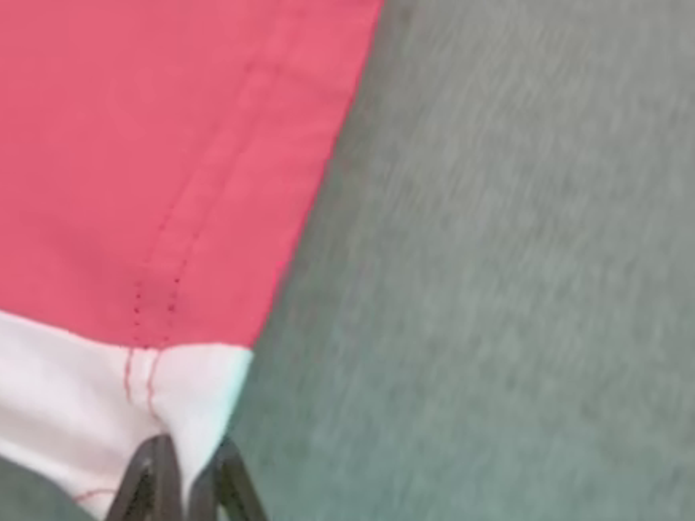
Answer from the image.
A string stretched from pixel 592,477 to pixel 522,209 would measure 6.0cm.
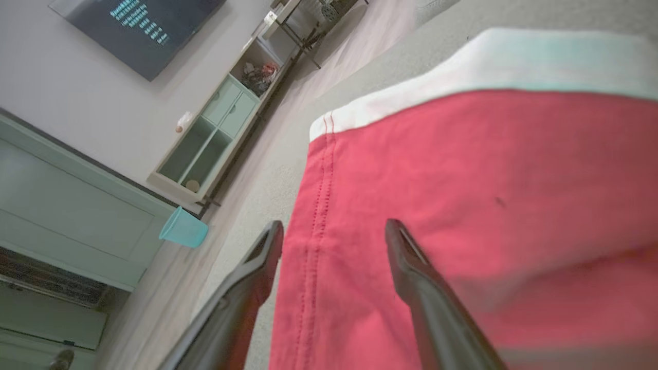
A string stretched from pixel 251,33 to pixel 185,109 would measure 117.6cm.
